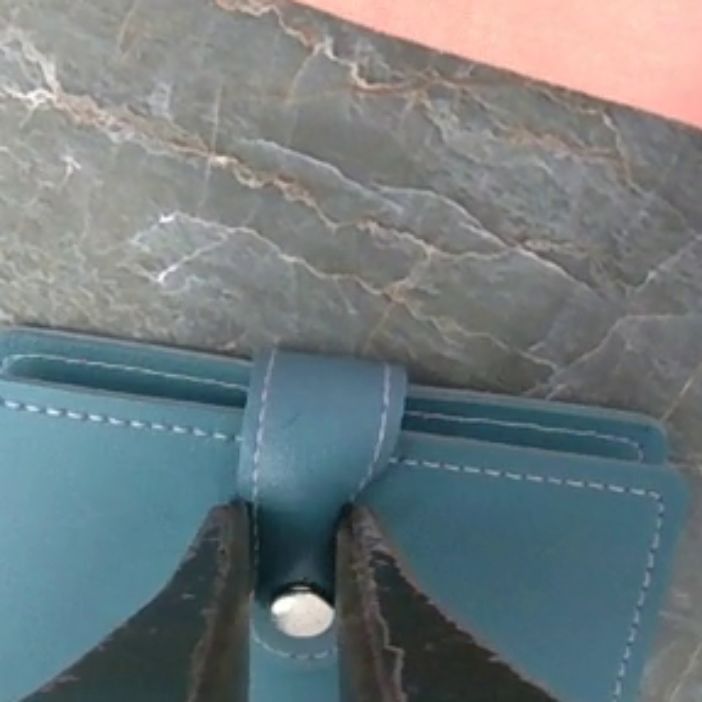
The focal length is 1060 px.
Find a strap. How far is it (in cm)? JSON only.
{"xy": [321, 417], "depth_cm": 14.3}
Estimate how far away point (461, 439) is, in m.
0.153
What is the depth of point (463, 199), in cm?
15.2
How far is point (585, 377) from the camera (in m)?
0.161
